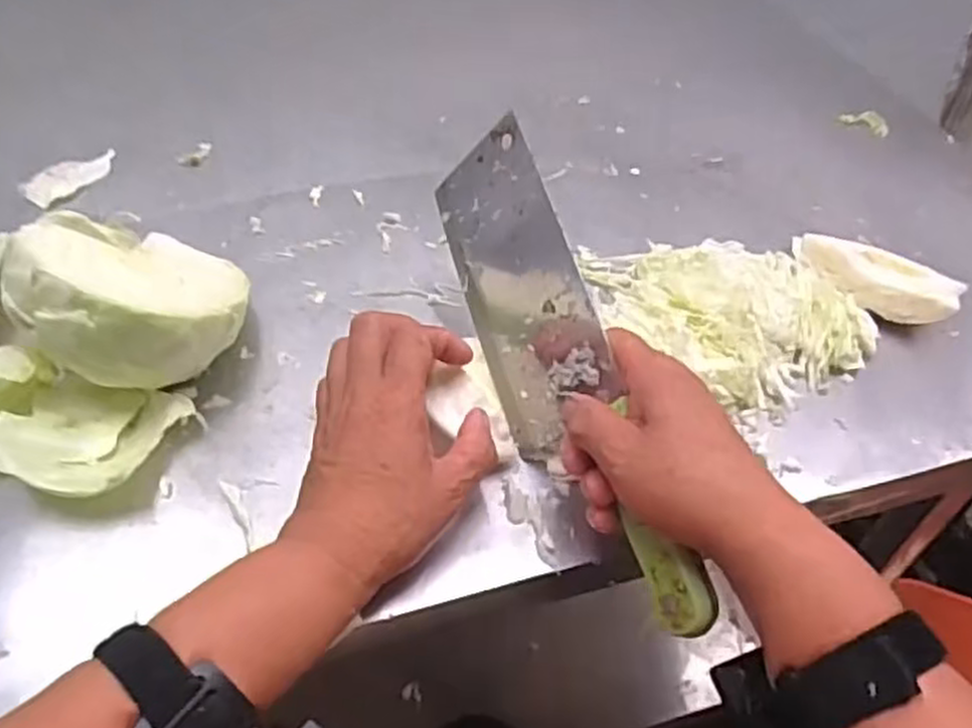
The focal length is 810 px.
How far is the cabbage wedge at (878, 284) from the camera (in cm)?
54.1
